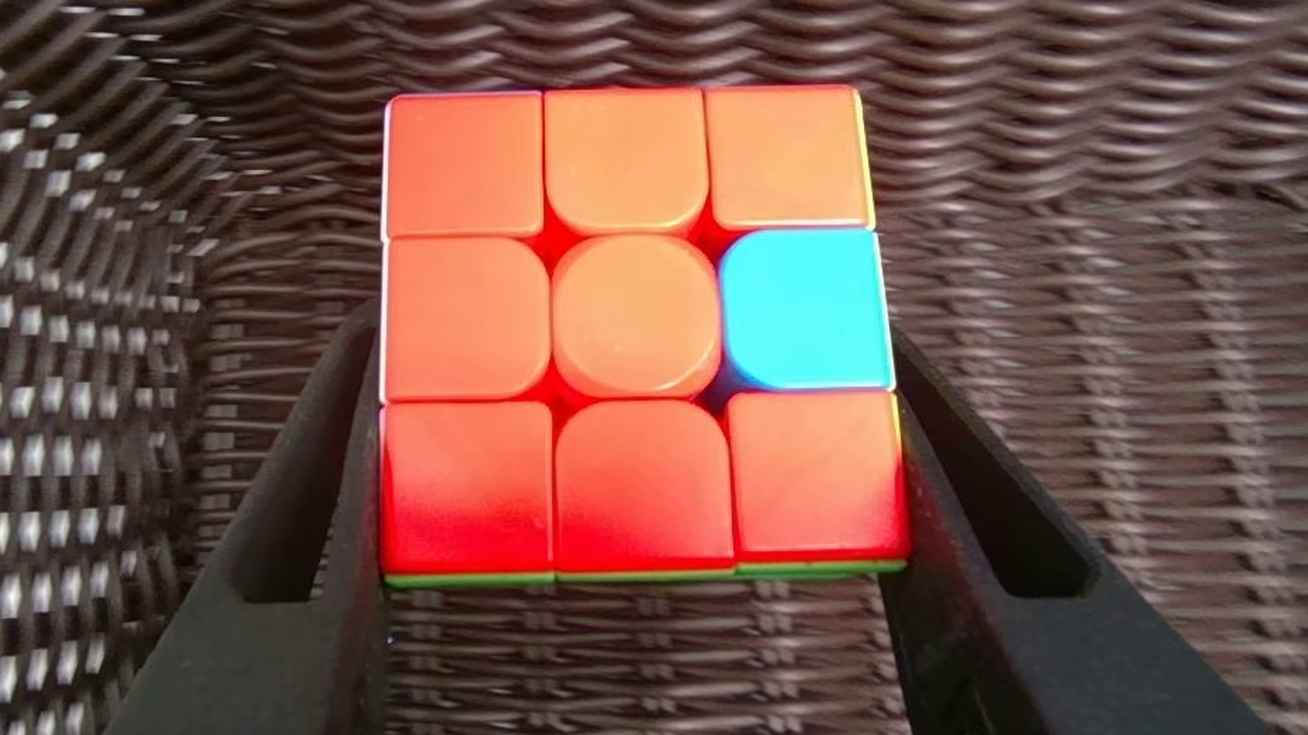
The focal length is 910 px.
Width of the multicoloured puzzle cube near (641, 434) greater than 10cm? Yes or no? No
